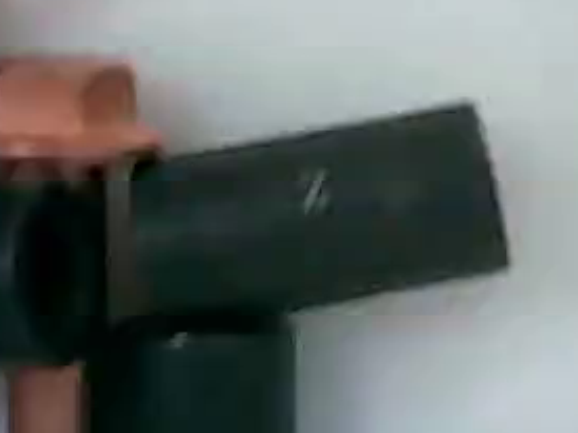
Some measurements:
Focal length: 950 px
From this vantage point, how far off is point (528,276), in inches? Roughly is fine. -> Roughly 8 inches from the viewpoint.
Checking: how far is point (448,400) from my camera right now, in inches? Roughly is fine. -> 8 inches, roughly.
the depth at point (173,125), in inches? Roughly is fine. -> Its depth is about 8 inches.
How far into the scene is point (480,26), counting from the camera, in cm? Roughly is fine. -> Maybe 20 centimeters.
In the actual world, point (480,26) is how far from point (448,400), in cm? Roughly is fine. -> Around 8 centimeters.
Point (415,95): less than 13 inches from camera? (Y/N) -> Y.
